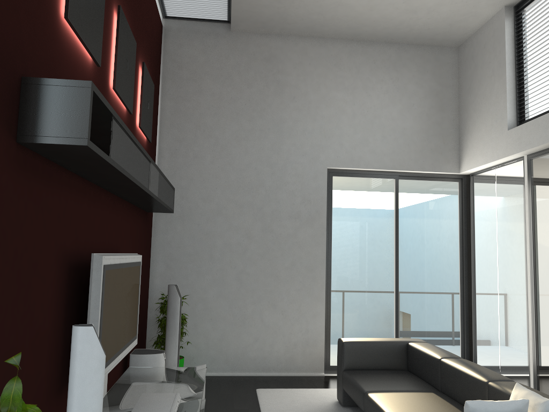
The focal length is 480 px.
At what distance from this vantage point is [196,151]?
6200 mm

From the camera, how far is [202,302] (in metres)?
6.02

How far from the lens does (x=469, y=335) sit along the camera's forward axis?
6.41 m

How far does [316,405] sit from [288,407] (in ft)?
0.98

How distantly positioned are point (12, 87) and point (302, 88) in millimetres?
4765

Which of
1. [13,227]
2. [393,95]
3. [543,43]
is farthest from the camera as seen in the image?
[393,95]

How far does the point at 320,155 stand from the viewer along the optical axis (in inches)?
251

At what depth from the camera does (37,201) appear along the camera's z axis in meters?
2.36

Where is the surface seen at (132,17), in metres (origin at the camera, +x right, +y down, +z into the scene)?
(-1.32, -1.74, 4.40)

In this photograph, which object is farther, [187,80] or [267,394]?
[187,80]

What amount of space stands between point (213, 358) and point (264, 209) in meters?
1.99

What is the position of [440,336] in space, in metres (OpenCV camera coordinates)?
(2.24, 1.75, 6.41)

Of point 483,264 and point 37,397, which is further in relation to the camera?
point 483,264

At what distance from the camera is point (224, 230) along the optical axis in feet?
20.1

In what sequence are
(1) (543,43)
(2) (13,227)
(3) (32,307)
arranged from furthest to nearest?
(1) (543,43)
(3) (32,307)
(2) (13,227)

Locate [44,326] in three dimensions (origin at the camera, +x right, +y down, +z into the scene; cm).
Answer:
(-122, 64, 252)

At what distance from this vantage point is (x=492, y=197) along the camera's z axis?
5991mm

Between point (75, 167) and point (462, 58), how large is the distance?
5.67 metres

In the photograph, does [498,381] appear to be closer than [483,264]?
Yes

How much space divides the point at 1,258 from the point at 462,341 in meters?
5.99

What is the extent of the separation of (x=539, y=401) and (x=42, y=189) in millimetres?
2962

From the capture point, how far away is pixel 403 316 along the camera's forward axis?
6393mm

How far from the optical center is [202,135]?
623 centimetres
